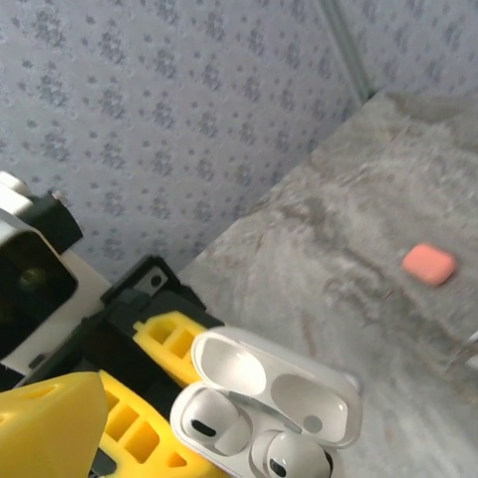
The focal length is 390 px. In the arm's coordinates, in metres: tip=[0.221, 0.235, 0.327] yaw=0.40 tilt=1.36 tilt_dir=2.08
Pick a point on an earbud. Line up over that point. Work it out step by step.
Earbud: at (281, 453)
Going straight down, the gripper lands at: (343, 435)
Offset right in the picture: about -0.017 m
Offset up in the picture: about -0.004 m
Picture right, in the arm's axes = (cos(yaw), sin(yaw)) = (cos(0.40), sin(0.40)) = (0.921, 0.389)
Picture up, in the arm's axes = (-sin(yaw), cos(yaw)) = (-0.389, 0.921)
Move = offset right * picture right + offset up * picture up = -0.017 * (0.921, 0.389) + (-0.004) * (-0.389, 0.921) = (-0.014, -0.010) m
New position = tip + move = (0.221, 0.235) + (-0.014, -0.010) = (0.207, 0.225) m
Distance to move = sqrt((-0.014)^2 + (-0.010)^2) = 0.017 m
Lined up before the move (within 0.02 m)? 0.017 < 0.02, so yes
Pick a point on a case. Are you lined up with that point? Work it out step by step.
Case: at (285, 390)
Going straight down, the gripper lands at: (343, 435)
Offset right in the picture: about -0.014 m
Offset up in the picture: about 0.013 m
Picture right, in the arm's axes = (cos(yaw), sin(yaw)) = (cos(0.40), sin(0.40)) = (0.921, 0.389)
Picture up, in the arm's axes = (-sin(yaw), cos(yaw)) = (-0.389, 0.921)
Move = offset right * picture right + offset up * picture up = -0.014 * (0.921, 0.389) + 0.013 * (-0.389, 0.921) = (-0.018, 0.007) m
New position = tip + move = (0.221, 0.235) + (-0.018, 0.007) = (0.203, 0.242) m
Distance to move = sqrt((-0.018)^2 + 0.007^2) = 0.019 m
Lined up (within 0.02 m)? 0.019 < 0.02, so yes
